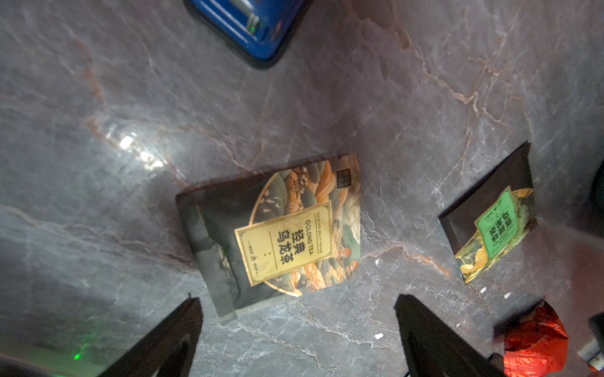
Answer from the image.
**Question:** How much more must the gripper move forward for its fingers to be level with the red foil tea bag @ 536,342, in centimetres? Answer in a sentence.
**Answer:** Only counting the approach direction, the red foil tea bag @ 536,342 is forward of the fingertip plane by 6.7 centimetres.

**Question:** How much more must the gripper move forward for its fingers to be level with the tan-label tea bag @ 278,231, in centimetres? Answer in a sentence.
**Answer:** Only counting the approach direction, the tan-label tea bag @ 278,231 is forward of the fingertip plane by 2.6 centimetres.

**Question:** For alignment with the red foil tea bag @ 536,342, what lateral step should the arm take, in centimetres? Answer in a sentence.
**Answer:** The lateral move that lines the hand up with the red foil tea bag @ 536,342 is 24.9 centimetres to the right.

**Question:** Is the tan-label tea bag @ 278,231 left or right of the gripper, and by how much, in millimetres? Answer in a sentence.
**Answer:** The TCP must translate sideways to align with the tan-label tea bag @ 278,231, by 11 millimetres to the left.

